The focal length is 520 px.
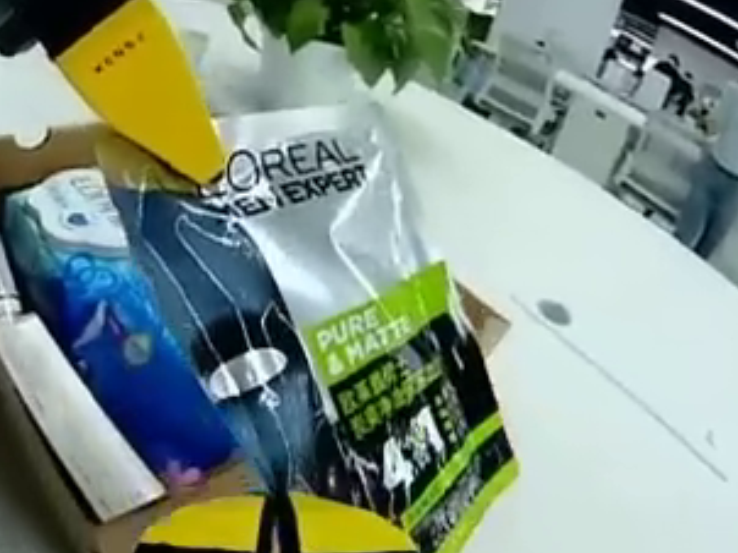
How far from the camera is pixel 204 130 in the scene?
0.363ft

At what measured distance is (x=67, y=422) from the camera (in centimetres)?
17.1

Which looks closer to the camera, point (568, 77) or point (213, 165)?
point (213, 165)

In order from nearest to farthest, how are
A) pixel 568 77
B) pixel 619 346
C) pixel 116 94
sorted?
1. pixel 116 94
2. pixel 619 346
3. pixel 568 77

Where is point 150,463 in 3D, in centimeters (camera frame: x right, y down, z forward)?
(-9.7, 8.8, 21.2)

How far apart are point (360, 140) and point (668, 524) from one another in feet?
1.178

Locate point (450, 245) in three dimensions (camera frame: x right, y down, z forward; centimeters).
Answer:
(8.7, -3.1, 54.3)

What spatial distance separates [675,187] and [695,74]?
3.716 metres

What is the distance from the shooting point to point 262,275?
12.2 cm

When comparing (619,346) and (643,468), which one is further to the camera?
(619,346)

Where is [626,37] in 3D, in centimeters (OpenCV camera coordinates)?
(320.4, -272.5, 516.3)

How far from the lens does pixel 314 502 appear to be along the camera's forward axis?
107mm

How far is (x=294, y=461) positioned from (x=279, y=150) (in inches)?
3.13

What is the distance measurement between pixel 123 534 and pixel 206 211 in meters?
0.102

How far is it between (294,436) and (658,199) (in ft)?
10.808

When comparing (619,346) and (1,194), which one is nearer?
(1,194)

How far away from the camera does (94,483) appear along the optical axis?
155 mm

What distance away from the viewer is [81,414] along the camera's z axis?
6.95 inches

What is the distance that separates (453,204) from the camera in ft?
2.100

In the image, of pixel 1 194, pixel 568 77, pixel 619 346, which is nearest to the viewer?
pixel 1 194

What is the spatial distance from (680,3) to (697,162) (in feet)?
12.896

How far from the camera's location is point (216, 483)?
15.7 cm

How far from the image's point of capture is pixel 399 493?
5.48 inches
